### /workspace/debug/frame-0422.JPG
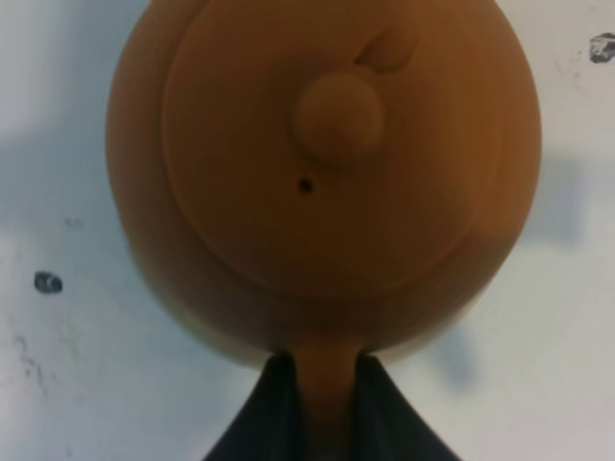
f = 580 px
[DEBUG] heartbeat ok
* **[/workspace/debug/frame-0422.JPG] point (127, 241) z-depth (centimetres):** 16.7
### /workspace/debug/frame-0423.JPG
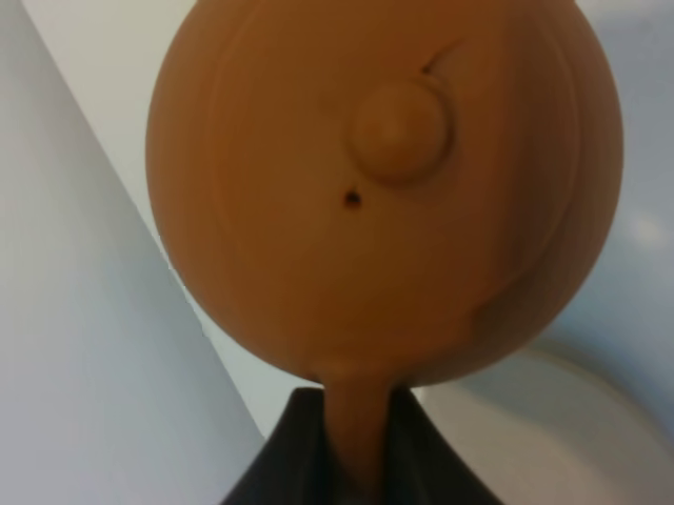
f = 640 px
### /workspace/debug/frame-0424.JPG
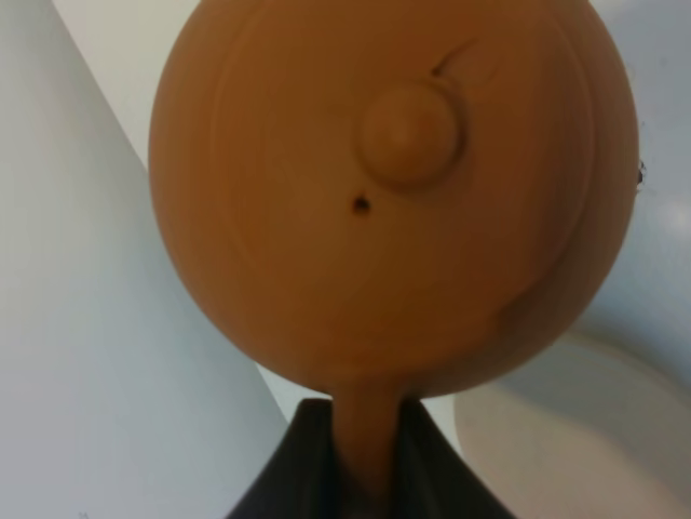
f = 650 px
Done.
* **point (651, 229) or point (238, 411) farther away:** point (238, 411)
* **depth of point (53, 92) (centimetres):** 39.5
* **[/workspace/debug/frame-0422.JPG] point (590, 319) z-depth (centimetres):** 16.8
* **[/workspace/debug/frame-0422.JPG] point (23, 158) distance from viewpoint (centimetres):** 17.3
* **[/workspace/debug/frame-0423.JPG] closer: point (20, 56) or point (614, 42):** point (614, 42)
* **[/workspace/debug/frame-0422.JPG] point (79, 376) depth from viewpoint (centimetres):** 17.6
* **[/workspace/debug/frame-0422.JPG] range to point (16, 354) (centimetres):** 17.6
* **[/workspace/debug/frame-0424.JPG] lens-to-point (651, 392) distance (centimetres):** 20.6
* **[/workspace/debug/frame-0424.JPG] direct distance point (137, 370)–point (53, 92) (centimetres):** 17.3
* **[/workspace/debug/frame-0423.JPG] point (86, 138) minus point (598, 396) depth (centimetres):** 18.5
